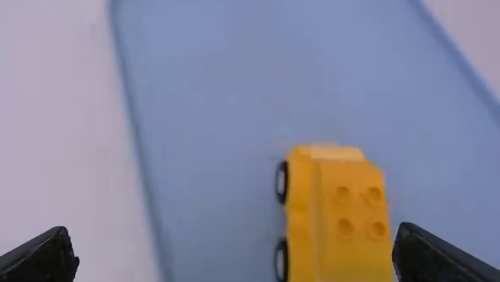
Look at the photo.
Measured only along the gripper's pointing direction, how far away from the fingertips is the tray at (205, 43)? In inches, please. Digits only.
8

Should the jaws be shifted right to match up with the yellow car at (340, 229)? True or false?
true

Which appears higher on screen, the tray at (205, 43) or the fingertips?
the tray at (205, 43)

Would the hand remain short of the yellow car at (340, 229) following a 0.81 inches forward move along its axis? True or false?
true

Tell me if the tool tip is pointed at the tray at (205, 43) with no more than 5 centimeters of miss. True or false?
true

